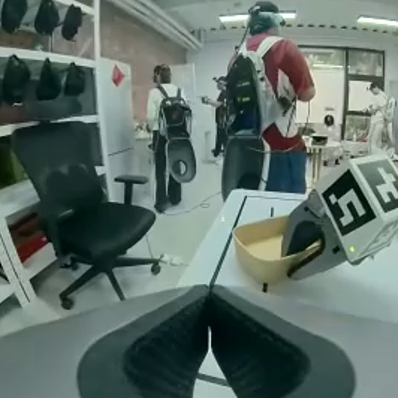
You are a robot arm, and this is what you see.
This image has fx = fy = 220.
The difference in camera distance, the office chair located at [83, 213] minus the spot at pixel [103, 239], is 23.9 centimeters.
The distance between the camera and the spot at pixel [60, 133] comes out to 126.7 centimeters.
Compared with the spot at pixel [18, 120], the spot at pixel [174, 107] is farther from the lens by 94.1 centimeters.
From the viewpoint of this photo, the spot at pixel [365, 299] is 29.2 centimeters away.
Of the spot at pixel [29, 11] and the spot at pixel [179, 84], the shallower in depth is the spot at pixel [29, 11].
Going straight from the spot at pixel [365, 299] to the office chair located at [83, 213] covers 143.9 centimeters.
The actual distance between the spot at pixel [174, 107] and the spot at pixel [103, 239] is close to 145.9 centimeters.
